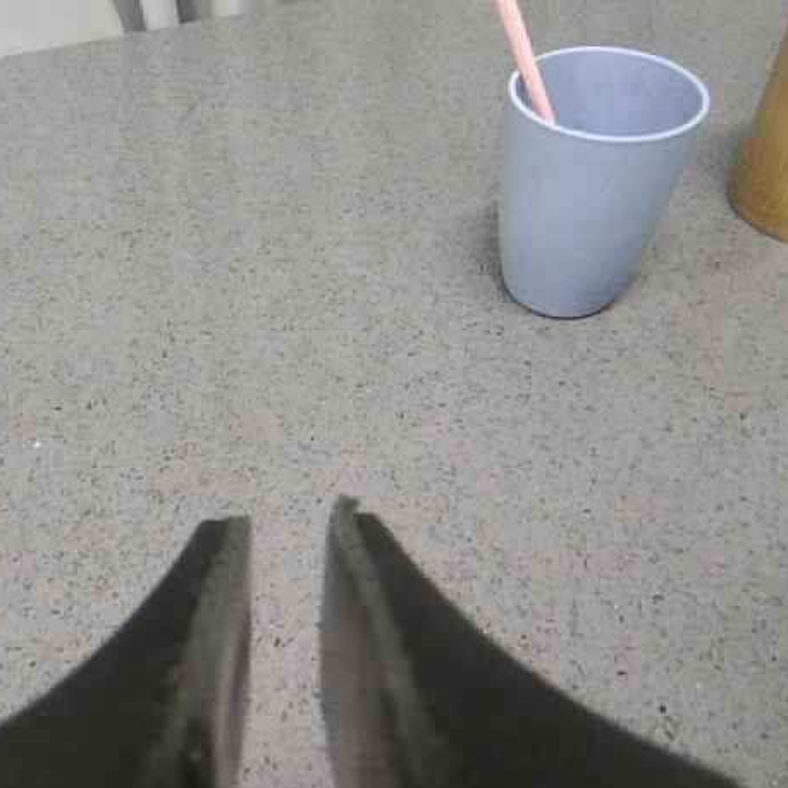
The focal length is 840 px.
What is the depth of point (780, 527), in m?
0.323
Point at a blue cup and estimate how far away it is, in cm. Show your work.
Position in the image: (591, 176)
Edge pixels: (504, 142), (662, 212)
Apparent size = √((662 − 504)² + (212 − 142)²) = 173 px
Real size ≈ 7.1 cm
Distance from the camera = focal length × real size / apparent size = 840 × 7.1 / 173 = 34.5 cm
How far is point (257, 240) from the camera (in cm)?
46.3
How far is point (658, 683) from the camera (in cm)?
28.4
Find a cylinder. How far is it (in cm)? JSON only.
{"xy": [783, 181], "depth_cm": 42.4}
